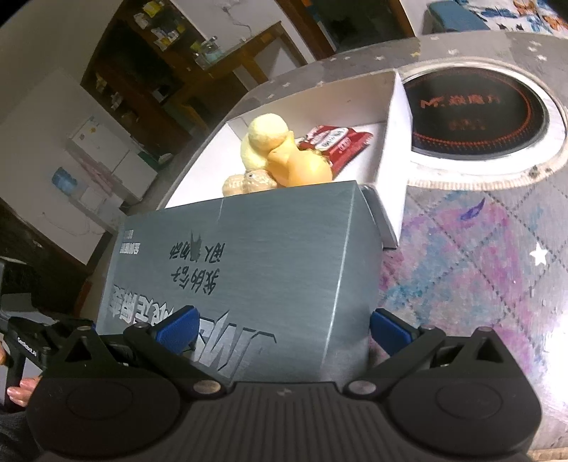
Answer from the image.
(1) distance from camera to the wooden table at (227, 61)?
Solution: About 134.8 centimeters.
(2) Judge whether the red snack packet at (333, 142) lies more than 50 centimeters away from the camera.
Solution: Nope.
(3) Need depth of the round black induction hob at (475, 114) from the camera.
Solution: About 21.2 centimeters.
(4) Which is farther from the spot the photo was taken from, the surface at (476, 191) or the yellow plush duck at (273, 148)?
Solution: The yellow plush duck at (273, 148).
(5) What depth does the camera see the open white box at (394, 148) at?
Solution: About 17.5 centimeters.
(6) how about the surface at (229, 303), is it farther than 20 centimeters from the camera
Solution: Nope.
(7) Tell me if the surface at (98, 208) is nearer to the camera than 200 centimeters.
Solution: Nope.
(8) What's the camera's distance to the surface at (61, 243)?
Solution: About 263.2 centimeters.
